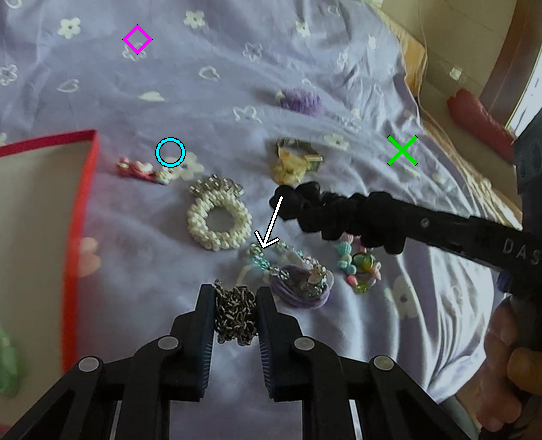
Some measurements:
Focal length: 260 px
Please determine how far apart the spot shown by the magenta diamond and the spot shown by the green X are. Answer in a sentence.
The 3D distance between the spot shown by the magenta diamond and the spot shown by the green X comes to 0.642m.
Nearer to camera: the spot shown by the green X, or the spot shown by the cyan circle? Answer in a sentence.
Of the spot shown by the green X and the spot shown by the cyan circle, nearest the camera position is the spot shown by the cyan circle.
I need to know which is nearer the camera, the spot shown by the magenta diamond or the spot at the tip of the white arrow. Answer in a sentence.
Between the spot shown by the magenta diamond and the spot at the tip of the white arrow, the one more in the foreground is the spot at the tip of the white arrow.
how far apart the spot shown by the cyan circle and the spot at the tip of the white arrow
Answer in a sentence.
The spot shown by the cyan circle and the spot at the tip of the white arrow are 0.149m apart.
